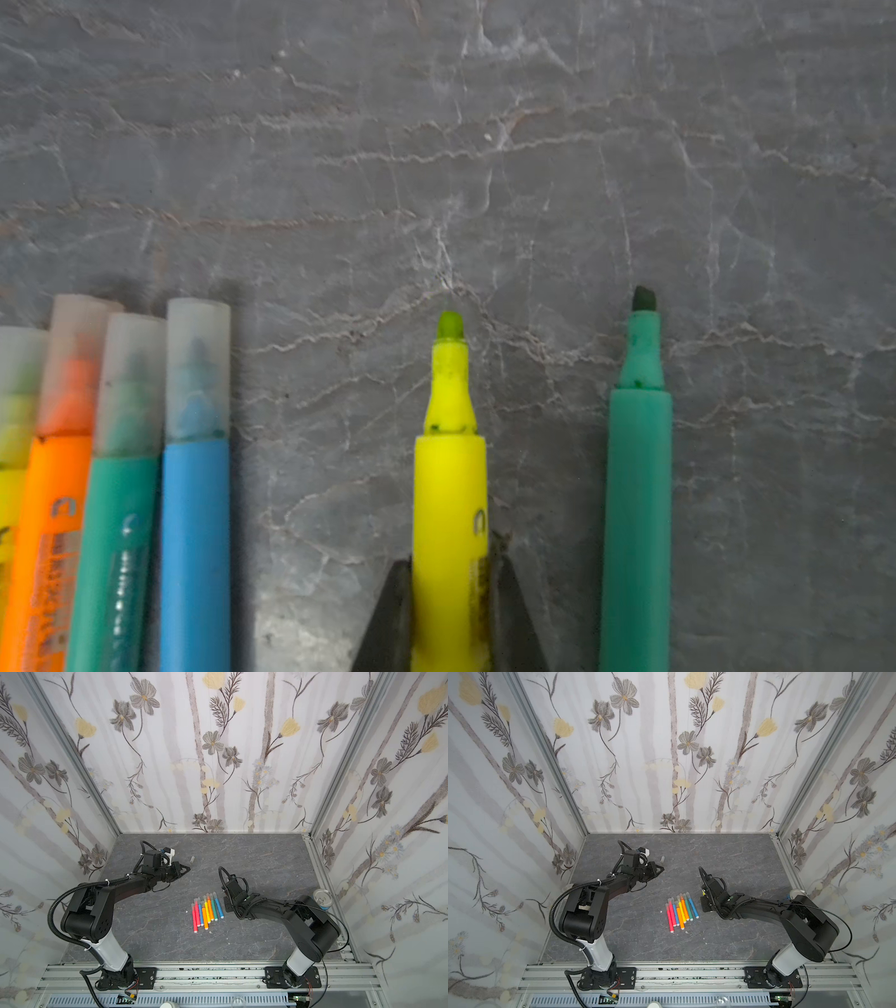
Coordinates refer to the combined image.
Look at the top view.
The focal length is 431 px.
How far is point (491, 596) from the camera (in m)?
0.08
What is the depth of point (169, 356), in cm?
11.4
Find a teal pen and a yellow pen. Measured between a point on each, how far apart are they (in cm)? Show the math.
Teal pen: pixel (637, 504), depth ≈ 10.3 cm
Yellow pen: pixel (449, 479), depth ≈ 8.4 cm
Gap across the image ≈ 4.6 cm
Depth gap = 10.3 - 8.4 = 1.9 cm
Straight-line distance = sqrt(gap across the image^2 + depth gap^2) = sqrt(4.6^2 + 1.9^2) = 5.0 cm
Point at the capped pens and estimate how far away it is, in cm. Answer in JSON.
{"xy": [53, 504], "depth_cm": 10.9}
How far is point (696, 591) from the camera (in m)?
0.11
